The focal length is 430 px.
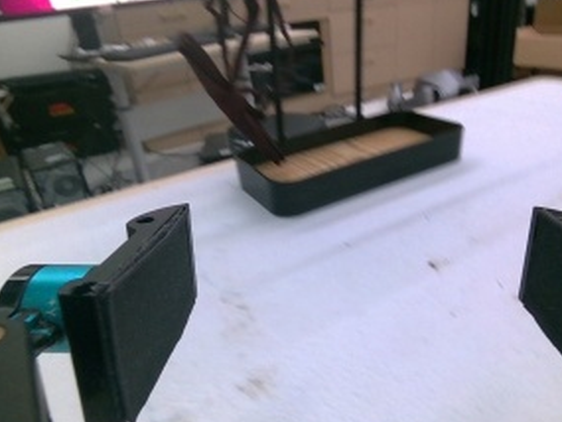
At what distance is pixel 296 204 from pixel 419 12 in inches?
131.15

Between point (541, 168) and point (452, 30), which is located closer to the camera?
point (541, 168)

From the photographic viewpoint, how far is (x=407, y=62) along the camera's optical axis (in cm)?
322.3

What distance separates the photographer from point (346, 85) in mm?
3057

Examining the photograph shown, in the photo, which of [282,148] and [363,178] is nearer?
[363,178]

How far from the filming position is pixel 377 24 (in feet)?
9.84

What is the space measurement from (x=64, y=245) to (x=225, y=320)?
167mm

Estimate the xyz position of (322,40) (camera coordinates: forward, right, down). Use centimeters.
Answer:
(284.7, 28.3, -114.4)

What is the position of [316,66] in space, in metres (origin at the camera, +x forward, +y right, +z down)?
(2.905, 0.248, -0.990)

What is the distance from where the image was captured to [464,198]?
32.3cm

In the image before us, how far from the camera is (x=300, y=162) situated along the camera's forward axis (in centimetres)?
39.9

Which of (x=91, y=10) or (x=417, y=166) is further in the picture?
(x=91, y=10)

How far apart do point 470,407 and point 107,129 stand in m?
2.78

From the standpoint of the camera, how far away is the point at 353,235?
0.966ft

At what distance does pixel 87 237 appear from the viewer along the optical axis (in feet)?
1.11

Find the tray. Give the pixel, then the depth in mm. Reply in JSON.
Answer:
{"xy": [361, 164], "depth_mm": 338}

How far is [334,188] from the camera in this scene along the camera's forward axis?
0.33m

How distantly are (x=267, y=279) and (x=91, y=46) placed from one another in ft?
5.47
